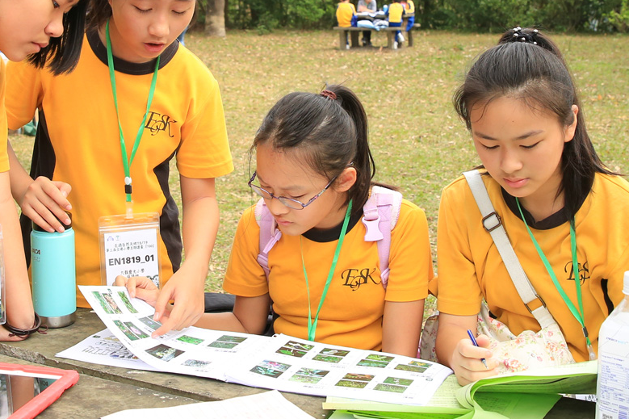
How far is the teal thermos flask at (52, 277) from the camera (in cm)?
200.4
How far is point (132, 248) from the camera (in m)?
2.074
